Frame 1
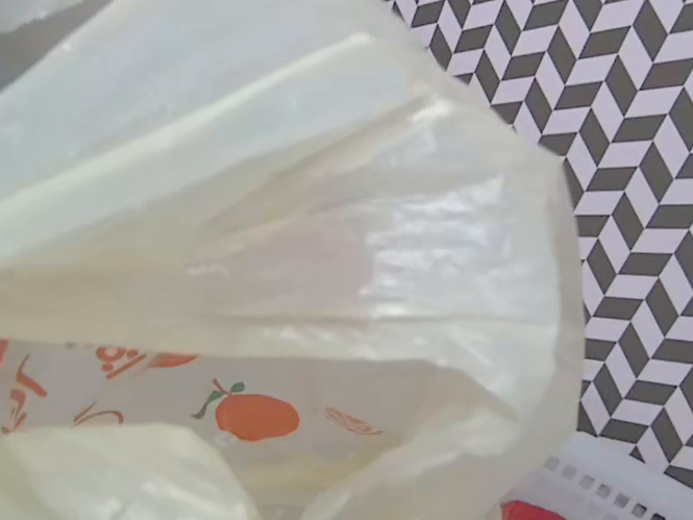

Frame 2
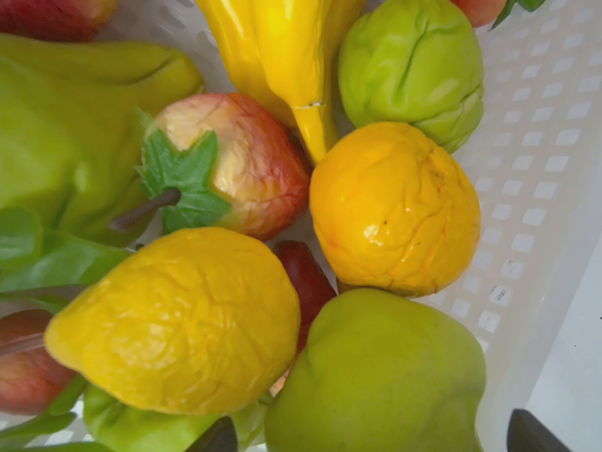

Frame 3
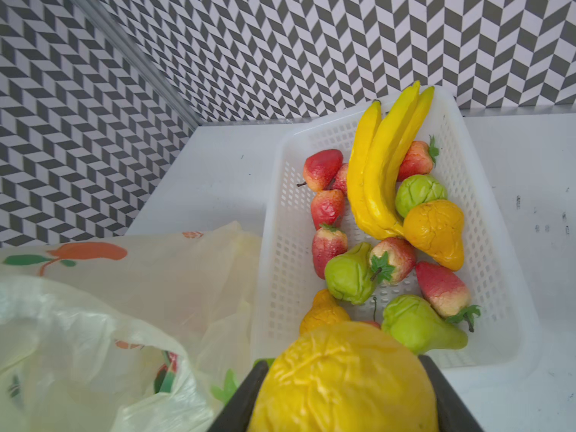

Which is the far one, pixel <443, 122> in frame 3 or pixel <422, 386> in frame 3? pixel <443, 122> in frame 3
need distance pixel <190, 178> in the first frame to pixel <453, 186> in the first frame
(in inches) 1.4 in
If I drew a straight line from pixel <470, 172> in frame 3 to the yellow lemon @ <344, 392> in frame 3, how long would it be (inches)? 10.5 in
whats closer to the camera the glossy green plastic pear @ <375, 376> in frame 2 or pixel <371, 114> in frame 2 the glossy green plastic pear @ <375, 376> in frame 2
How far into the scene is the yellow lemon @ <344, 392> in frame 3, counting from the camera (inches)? 2.3 in
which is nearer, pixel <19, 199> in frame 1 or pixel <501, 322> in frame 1 pixel <19, 199> in frame 1
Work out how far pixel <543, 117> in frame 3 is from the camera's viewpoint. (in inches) 13.3 in
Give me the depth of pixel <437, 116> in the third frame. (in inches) 12.3 in
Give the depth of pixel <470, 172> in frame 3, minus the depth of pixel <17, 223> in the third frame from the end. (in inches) 6.4 in
